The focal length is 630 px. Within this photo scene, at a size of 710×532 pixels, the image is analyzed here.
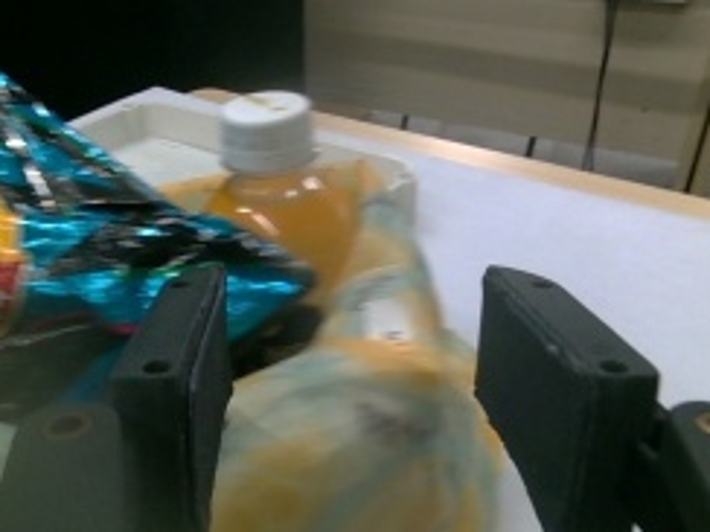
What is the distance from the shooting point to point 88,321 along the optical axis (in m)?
0.135

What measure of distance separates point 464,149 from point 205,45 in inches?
33.98

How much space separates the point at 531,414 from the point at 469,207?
0.406m

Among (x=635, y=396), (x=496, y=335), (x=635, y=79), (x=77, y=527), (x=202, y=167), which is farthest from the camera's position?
(x=635, y=79)

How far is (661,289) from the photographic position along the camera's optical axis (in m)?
0.392

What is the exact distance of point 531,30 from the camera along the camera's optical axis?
59.41 inches

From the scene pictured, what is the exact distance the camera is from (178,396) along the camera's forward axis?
0.222 ft

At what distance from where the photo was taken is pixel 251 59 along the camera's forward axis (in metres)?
1.421

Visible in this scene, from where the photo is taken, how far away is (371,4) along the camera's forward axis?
1.657 metres

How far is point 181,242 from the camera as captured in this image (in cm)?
13.9

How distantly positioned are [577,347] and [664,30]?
153.4 centimetres

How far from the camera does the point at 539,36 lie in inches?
59.32

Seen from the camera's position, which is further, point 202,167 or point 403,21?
point 403,21

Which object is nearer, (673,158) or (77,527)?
(77,527)

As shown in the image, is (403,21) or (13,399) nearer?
(13,399)

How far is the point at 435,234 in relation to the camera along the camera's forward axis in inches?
17.85

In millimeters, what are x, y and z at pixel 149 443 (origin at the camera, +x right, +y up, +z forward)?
(-23, -20, 68)

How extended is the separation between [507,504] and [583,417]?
0.717ft

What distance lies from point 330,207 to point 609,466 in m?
0.141

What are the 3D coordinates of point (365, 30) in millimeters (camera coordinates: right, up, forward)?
(24, 627, 1698)

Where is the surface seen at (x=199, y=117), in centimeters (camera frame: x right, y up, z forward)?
(-14.4, 13.7, 57.4)

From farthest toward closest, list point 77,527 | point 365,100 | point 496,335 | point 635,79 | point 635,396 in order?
point 365,100
point 635,79
point 496,335
point 635,396
point 77,527

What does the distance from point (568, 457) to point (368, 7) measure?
1732mm
